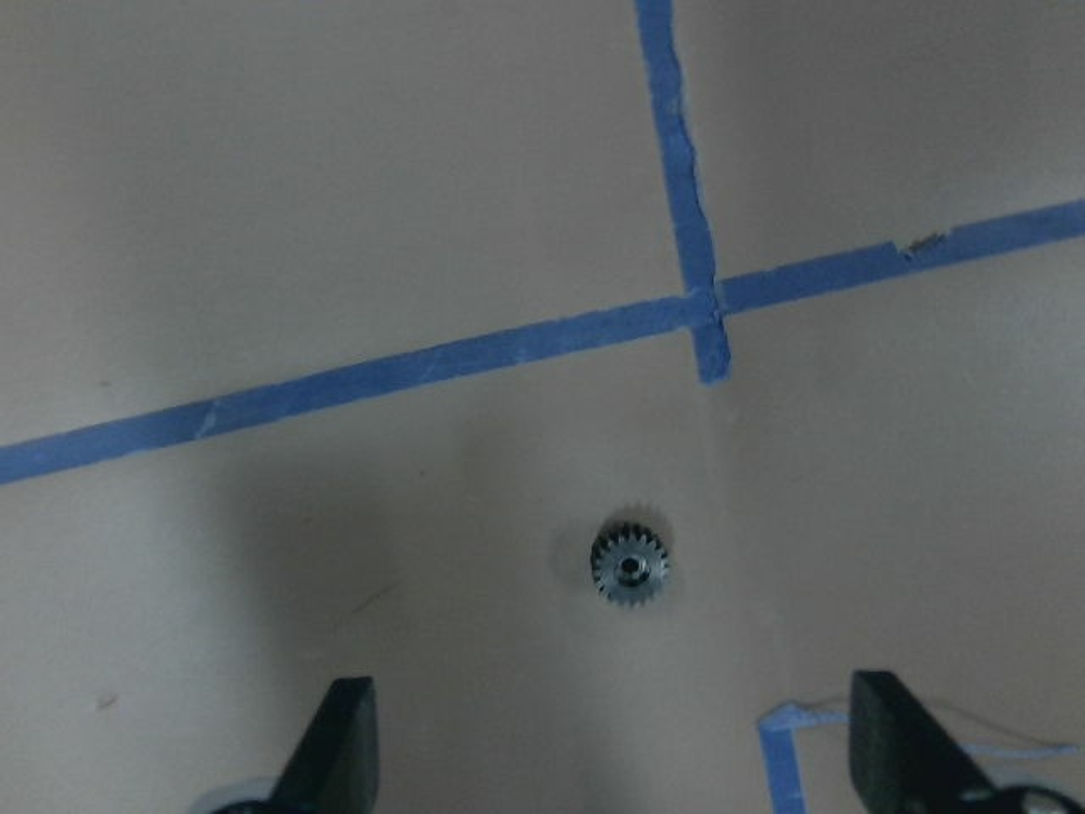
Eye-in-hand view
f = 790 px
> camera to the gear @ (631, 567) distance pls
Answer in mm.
223 mm.
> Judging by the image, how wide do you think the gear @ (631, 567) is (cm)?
2.2 cm.
